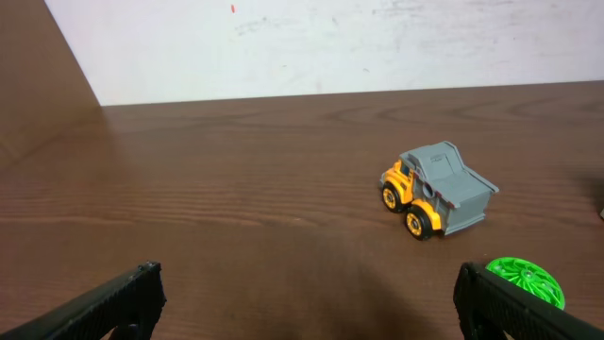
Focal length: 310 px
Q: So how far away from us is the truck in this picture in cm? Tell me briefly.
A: Looks like 26.6 cm.
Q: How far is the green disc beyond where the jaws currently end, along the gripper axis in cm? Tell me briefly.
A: 10.4 cm more.
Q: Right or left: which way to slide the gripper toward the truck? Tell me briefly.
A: Right.
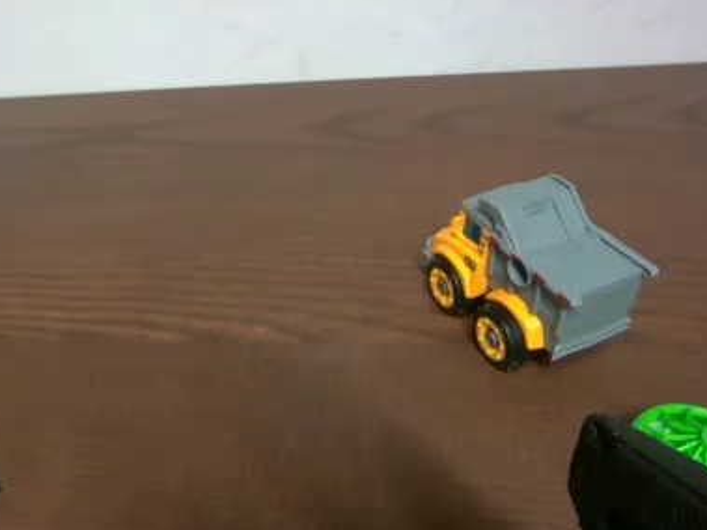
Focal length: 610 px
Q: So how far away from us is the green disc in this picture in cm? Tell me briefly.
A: Looks like 23.3 cm.
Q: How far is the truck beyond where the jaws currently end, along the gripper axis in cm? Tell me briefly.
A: 16.1 cm more.
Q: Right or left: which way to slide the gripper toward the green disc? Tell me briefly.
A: Right.
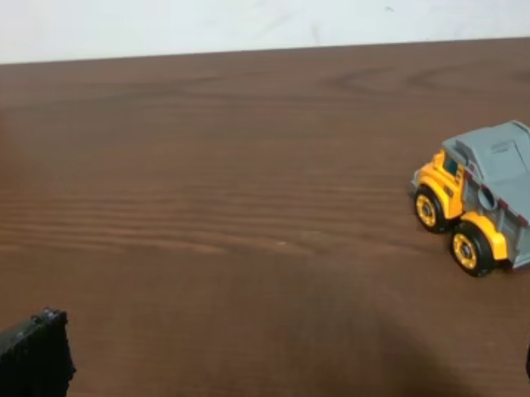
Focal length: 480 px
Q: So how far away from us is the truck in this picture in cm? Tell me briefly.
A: Looks like 26.6 cm.
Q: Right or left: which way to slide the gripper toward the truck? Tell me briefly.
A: Right.
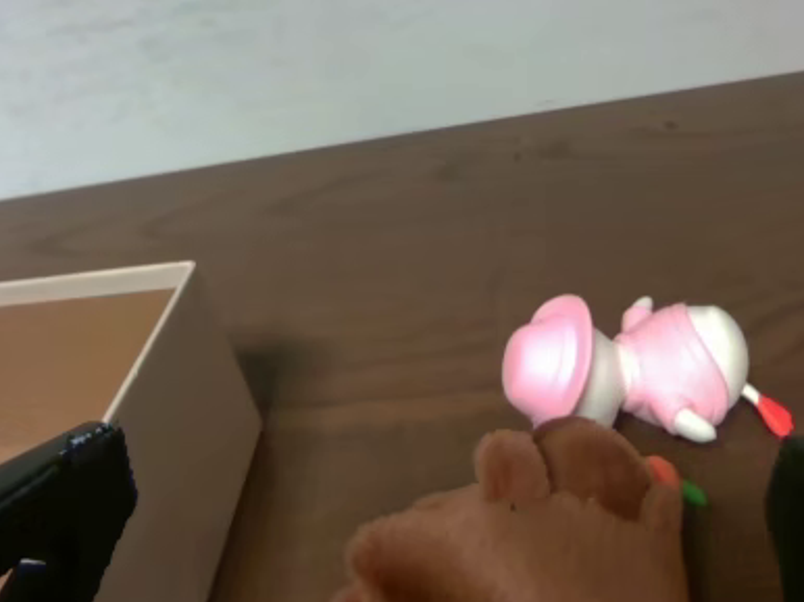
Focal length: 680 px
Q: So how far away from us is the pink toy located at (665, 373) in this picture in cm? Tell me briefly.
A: Looks like 28.9 cm.
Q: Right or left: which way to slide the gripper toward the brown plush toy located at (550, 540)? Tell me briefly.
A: Right.
